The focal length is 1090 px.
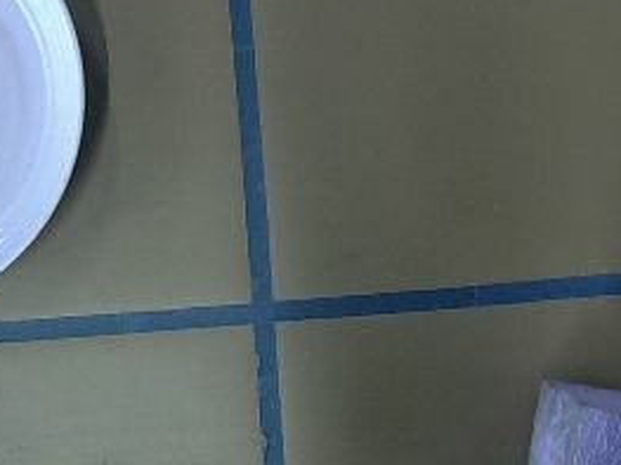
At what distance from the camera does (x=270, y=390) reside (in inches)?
19.90

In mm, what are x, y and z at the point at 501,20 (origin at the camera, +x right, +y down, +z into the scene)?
(87, -97, 499)

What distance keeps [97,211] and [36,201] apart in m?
0.029

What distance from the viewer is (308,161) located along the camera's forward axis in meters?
0.501

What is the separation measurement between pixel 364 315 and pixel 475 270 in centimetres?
5.5

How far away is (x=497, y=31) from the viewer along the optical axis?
0.500m

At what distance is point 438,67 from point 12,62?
19.3 cm

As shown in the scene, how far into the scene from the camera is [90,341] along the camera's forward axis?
0.503 metres

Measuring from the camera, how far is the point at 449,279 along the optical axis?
50.5cm

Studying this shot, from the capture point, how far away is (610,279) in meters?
0.507

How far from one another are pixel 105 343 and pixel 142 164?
0.085 meters

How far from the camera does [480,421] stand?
1.668 feet

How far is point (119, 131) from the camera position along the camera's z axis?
498 millimetres

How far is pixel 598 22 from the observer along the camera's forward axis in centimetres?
50.0

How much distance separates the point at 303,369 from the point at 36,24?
198 millimetres

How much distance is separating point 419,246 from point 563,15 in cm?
12.4

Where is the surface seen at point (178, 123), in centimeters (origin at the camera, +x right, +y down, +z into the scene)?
(-6.1, -5.0, 49.9)

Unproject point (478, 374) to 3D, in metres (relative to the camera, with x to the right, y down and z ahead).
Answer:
(0.077, 0.066, 0.507)
